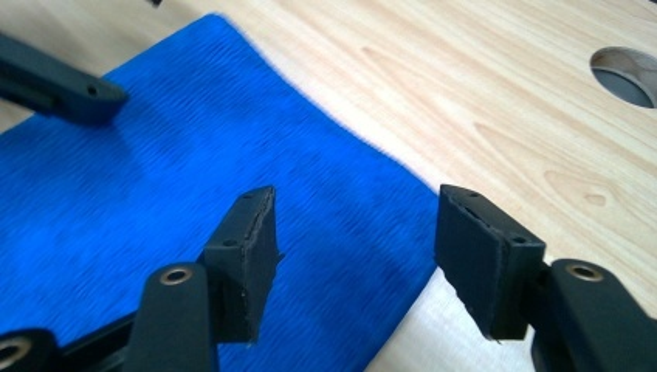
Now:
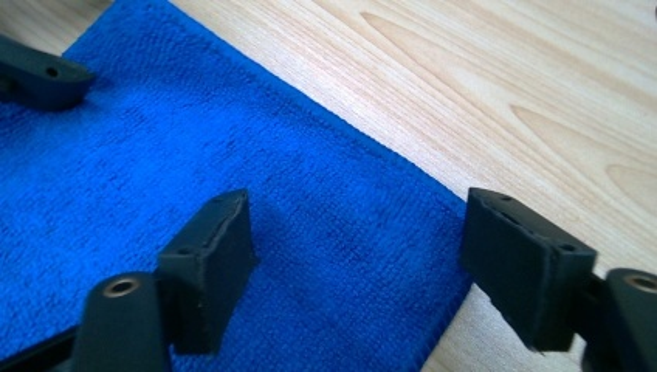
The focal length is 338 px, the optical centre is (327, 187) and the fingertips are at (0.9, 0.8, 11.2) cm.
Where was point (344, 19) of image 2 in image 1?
[349, 52]
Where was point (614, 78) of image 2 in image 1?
[555, 108]
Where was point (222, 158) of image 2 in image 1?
[257, 155]
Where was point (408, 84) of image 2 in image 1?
[397, 103]
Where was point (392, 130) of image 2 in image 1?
[383, 137]
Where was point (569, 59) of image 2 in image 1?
[522, 92]
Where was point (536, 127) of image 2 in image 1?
[493, 141]
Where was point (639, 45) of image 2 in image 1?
[575, 85]
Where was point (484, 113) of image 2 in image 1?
[454, 128]
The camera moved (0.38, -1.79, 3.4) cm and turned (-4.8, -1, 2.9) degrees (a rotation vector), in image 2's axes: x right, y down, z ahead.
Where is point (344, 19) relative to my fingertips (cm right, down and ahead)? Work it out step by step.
Same point in image 1: (349, 52)
Lens distortion: small
Without the rotation = (349, 52) rotated by (4.8, 1, -2.9) degrees = (348, 17)
Parallax in x = 348 - 344 = 4 px, too small to triangulate
Depth ≈ 14.9 cm
Right of the camera = (x - centre x) × depth / focal length = (344 - 327) × 14.9 / 338 = 0.7 cm
Down from the camera = (y - centre y) × depth / focal length = (19 - 187) × 14.9 / 338 = -7.4 cm
Offset = (right, down, depth) - fingertips = (0.7, -7.4, 14.9) - (0.9, 0.8, 11.2) = (-0.2, -8.2, 3.7) cm
Is that point where the fingertips would close? no
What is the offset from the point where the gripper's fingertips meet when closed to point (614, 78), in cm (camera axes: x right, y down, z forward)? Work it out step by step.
Same point in image 1: (555, 108)
Lens distortion: small
Without the rotation = (555, 108) rotated by (4.8, 1, -2.9) degrees = (564, 64)
Parallax in x = 564 - 614 = -50 px
Pixels from centre = 564 - 327 = 237 px
Depth = (focal length × move right - pixels from centre × move ahead) / parallax = (338 × 0.38 - 237 × 3.4) / (-50) = (128.44 - 805.8) / (-50) = -677.36 / (-50) = 13.5 cm
Right of the camera ≈ 11.6 cm
Down from the camera ≈ -4.4 cm
Offset = (right, down, depth) - fingertips = (11.6, -4.4, 13.5) - (0.9, 0.8, 11.2) = (10.7, -5.2, 2.3) cm
Is that point where the fingertips would close? no
